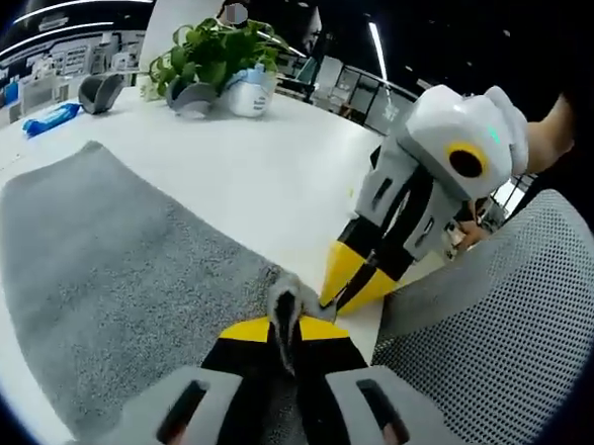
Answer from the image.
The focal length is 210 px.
Quick one: depth of the surface at (189, 66)? Round it. Answer: 38 centimeters.
How much distance separates the camera from the surface at (451, 188)? Round it. Answer: It's about 13 centimeters away.
Find the depth of the surface at (402, 338). Round it. Answer: Around 15 centimeters.
Find the distance between the surface at (150, 289) and the camera. Round it. Answer: 11 centimeters or so.
